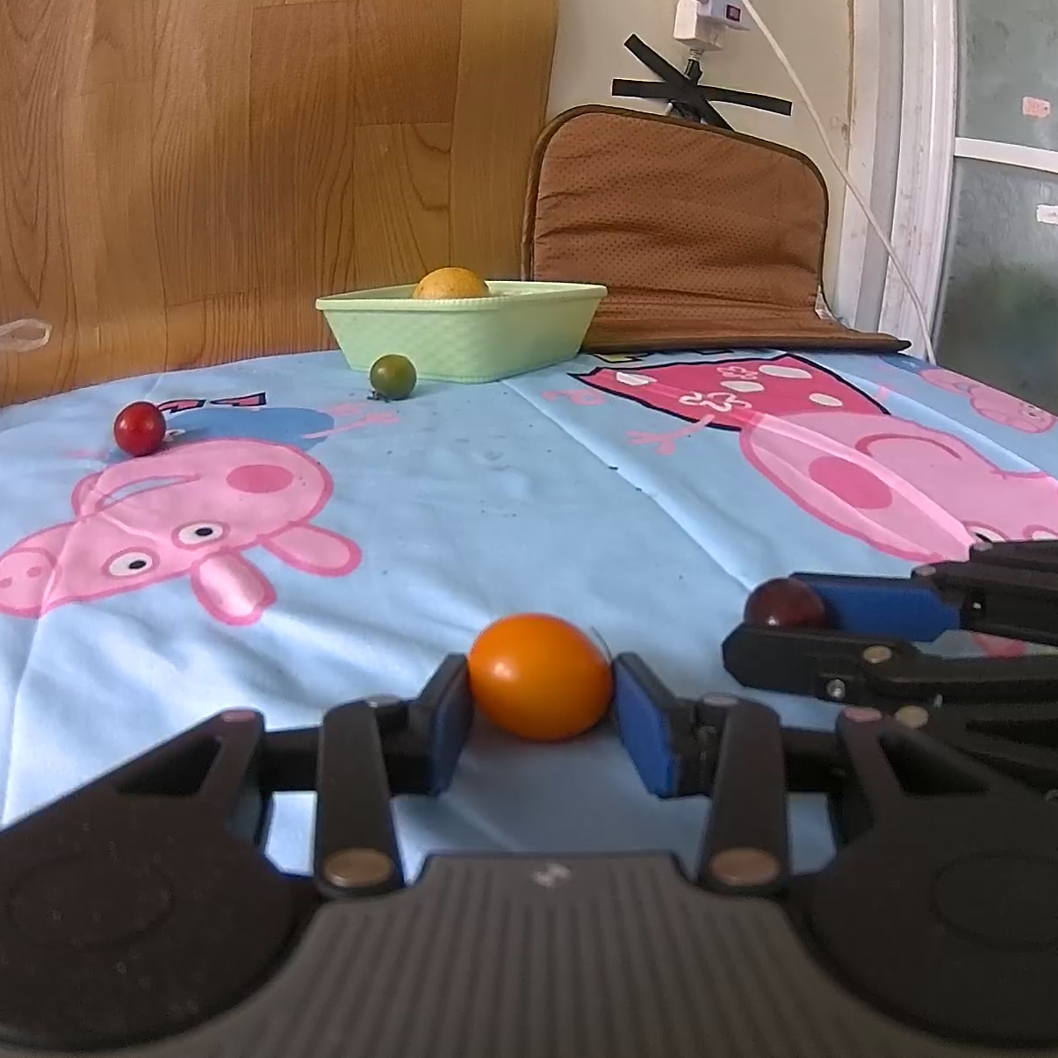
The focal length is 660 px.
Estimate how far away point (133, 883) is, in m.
0.049
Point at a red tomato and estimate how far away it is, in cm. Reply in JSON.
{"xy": [141, 421], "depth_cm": 28.8}
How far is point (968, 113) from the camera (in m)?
0.506
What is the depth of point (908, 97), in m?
0.586
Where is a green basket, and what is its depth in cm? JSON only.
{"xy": [527, 327], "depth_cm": 40.8}
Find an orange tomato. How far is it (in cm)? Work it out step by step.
Pixel: (542, 679)
Edges: (469, 677), (611, 677)
Span in pixels = 611 - 469 = 142 px
Physical span ~ 3.2 cm
Depth = focal length * physical span / span in pixels = 660 * 3.2 / 142 = 14.9 cm
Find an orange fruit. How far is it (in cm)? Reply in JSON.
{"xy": [449, 279], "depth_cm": 48.6}
